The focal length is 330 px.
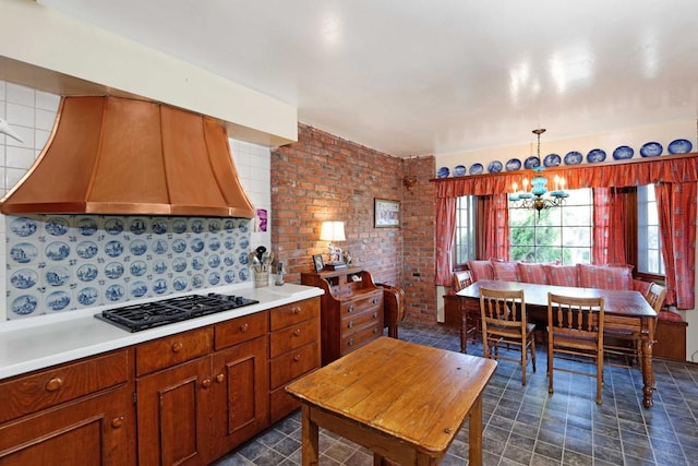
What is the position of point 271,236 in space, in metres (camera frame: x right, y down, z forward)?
(-0.75, 0.03, 3.17)

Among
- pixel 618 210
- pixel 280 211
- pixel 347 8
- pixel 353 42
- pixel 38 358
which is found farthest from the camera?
pixel 618 210

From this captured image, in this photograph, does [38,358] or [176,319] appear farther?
[176,319]

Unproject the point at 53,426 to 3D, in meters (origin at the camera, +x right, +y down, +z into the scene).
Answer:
(-1.24, 0.81, 1.38)

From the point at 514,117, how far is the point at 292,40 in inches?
94.8

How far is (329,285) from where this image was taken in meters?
3.25

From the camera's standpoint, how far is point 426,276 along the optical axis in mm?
4910

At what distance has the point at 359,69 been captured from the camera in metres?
2.27

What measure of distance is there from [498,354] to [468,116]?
8.75 ft

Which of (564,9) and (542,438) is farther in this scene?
(542,438)

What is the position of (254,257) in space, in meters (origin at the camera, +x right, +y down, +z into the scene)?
(-0.84, 0.21, 2.92)

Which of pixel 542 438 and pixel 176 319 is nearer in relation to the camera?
pixel 176 319

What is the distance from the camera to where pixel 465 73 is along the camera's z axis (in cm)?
235

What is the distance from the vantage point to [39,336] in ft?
5.23

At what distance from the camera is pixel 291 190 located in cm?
325

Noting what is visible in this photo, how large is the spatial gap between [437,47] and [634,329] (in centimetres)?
268

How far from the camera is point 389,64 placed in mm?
2211

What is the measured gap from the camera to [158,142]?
196 cm

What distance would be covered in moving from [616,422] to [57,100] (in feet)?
13.8

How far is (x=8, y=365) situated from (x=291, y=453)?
156 cm

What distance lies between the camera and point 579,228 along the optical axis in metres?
4.31

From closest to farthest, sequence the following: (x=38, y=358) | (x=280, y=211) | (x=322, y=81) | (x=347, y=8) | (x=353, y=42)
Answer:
1. (x=38, y=358)
2. (x=347, y=8)
3. (x=353, y=42)
4. (x=322, y=81)
5. (x=280, y=211)

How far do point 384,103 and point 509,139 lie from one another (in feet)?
6.77
